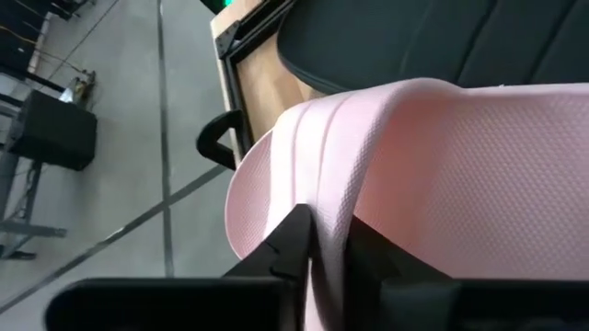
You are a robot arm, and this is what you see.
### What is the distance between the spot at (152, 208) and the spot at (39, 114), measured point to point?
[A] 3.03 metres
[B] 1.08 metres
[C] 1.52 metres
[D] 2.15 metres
[C]

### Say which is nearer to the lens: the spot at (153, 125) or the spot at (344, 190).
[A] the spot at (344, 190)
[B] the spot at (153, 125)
[A]

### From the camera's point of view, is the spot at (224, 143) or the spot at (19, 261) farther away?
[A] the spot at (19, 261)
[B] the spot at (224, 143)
[A]

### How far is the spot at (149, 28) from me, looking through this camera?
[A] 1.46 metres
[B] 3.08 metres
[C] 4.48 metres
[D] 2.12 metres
[B]

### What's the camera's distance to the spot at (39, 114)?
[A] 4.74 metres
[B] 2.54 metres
[B]

